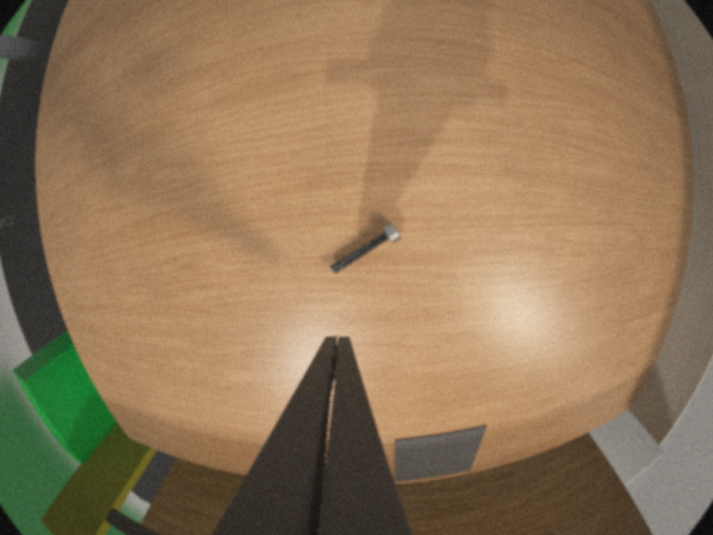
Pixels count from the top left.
Input: From the camera's viewpoint, is the bolt at column 367, row 248 closer in than the tile at column 437, row 454? True or false?
Output: True.
Input: The bolt at column 367, row 248 to the spot at column 435, row 291, how far? Reply in plain English.
Output: Around 6.7 cm, point to point.
Input: Ranking the spot at column 639, row 225 and the spot at column 569, row 408 by distance from the camera, which comes out farther? Reply in plain English.
Output: My answer is the spot at column 569, row 408.
